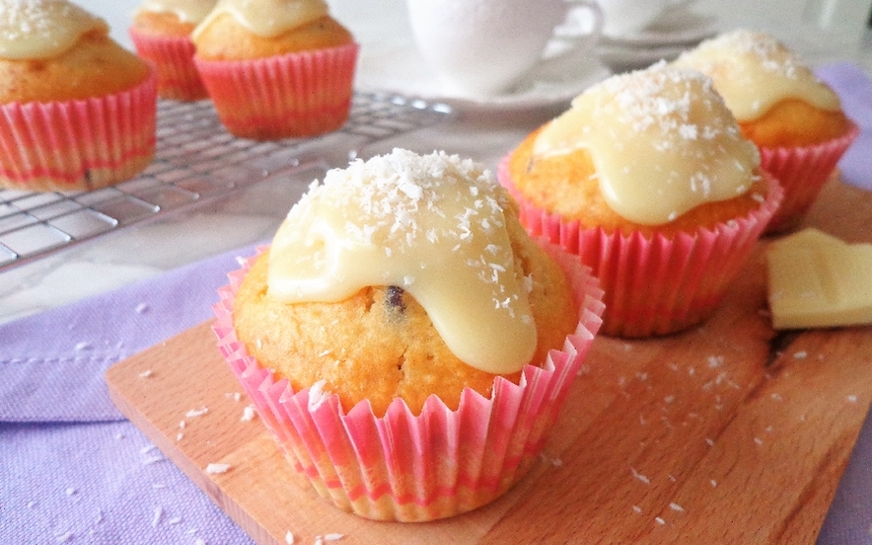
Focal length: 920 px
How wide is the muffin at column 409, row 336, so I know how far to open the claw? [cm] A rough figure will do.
About 7 cm, judging by the image.
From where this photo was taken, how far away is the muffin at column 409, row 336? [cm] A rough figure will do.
Depth: 16 cm.
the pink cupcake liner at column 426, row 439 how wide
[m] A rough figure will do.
Something like 0.06 m.
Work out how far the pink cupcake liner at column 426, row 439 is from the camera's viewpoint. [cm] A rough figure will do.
16 cm from the camera.
